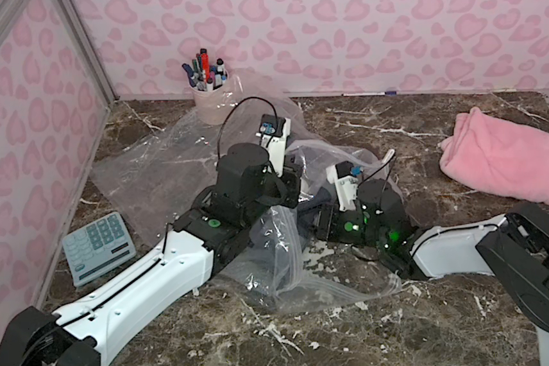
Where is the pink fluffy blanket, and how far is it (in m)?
(494, 155), 1.062 m
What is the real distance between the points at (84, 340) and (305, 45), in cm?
85.1
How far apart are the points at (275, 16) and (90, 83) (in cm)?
49.9
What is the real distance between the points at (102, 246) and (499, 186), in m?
0.820
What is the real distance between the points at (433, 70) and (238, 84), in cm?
49.8
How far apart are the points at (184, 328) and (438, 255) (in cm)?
48.3
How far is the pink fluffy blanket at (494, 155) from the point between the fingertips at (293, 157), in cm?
48.7
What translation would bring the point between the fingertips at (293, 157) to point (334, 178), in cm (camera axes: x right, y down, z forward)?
7.3, 3.9, 3.8
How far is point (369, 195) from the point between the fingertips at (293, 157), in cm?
15.6
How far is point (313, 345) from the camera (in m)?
0.846
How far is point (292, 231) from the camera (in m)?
0.796
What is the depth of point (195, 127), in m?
1.076
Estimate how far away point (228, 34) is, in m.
1.134
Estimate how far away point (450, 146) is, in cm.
109.1
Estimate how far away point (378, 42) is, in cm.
115.0
